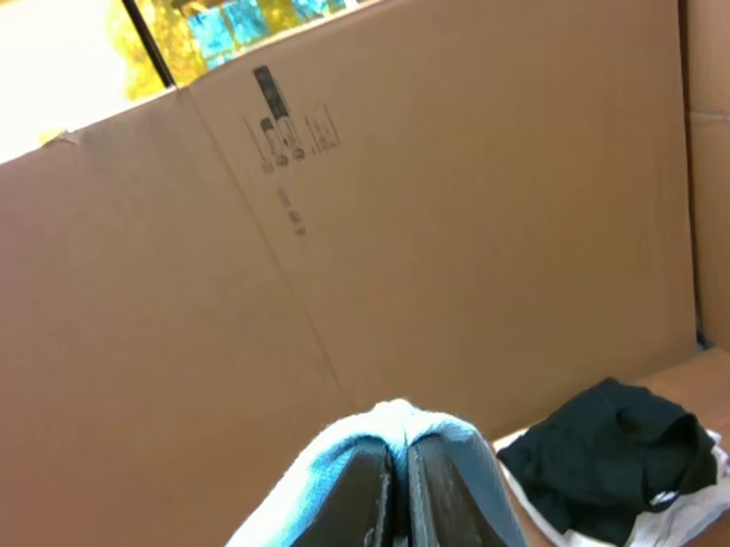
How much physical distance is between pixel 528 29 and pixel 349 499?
2.369ft

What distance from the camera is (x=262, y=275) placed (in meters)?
0.74

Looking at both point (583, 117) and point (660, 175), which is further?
point (660, 175)

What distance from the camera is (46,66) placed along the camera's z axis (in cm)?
192.1

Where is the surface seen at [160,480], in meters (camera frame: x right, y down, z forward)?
(-0.349, 0.356, 0.868)

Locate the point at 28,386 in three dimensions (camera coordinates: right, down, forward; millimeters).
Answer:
(-499, 168, 764)

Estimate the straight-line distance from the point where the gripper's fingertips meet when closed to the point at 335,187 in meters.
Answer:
0.62

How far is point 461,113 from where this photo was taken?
0.68 metres

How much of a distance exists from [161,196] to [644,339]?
867 millimetres

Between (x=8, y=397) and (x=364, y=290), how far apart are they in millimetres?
554

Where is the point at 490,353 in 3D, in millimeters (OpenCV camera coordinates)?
(223, 141, 861)

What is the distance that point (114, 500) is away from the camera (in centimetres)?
87.6

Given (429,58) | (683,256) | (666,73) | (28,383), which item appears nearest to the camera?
(429,58)

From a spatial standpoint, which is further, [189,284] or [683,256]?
[683,256]

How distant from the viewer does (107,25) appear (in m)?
1.89

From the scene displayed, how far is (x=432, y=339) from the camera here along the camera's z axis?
2.721ft

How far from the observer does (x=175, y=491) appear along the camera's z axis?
88.2cm

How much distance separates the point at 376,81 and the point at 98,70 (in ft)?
5.72

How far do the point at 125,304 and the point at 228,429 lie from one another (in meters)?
0.27

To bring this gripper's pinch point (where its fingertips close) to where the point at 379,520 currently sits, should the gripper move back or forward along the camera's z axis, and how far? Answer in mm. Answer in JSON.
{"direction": "back", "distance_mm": 33}

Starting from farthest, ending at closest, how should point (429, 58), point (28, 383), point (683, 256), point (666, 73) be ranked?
point (683, 256) → point (28, 383) → point (666, 73) → point (429, 58)

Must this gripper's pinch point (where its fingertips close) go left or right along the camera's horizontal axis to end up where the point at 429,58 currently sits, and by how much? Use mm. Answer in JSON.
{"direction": "right", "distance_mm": 80}

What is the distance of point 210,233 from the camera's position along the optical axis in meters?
0.70

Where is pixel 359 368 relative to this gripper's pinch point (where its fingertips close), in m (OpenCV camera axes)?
(-0.014, 0.125, 0.736)

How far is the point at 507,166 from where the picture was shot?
725mm

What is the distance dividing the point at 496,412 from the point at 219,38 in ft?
5.37

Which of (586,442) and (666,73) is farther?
(666,73)
